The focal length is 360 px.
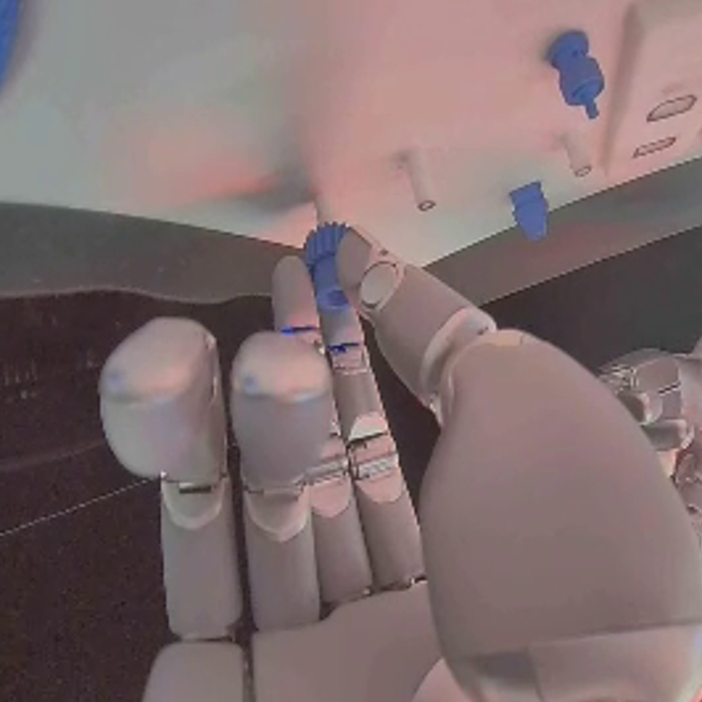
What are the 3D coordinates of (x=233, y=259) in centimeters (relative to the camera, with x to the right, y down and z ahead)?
(-6.3, -3.9, 18.7)

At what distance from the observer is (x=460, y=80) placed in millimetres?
97

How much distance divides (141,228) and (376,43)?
0.102 meters

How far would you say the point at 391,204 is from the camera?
174 mm

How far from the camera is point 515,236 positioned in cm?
28.0

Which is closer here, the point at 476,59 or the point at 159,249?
the point at 476,59

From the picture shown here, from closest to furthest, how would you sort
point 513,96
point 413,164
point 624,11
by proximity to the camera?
point 624,11, point 513,96, point 413,164

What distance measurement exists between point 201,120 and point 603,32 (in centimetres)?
12.1

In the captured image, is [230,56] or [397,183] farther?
[397,183]

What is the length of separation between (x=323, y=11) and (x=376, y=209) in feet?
0.354

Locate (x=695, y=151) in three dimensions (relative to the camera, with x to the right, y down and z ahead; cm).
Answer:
(21.5, -11.3, 14.5)

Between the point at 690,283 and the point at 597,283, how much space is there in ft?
0.678

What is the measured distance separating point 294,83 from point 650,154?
0.185 m

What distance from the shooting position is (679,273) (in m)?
0.492

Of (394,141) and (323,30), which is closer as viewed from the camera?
(323,30)

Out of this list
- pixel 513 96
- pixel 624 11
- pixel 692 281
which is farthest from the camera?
pixel 692 281

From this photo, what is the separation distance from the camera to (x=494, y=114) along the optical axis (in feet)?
0.382

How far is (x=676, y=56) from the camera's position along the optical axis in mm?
70

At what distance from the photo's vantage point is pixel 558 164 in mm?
162

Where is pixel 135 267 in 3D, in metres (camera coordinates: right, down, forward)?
(-0.103, -0.032, 0.155)

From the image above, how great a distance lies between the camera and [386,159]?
0.441 ft

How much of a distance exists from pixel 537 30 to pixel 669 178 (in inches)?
9.11

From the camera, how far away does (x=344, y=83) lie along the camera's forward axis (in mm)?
92
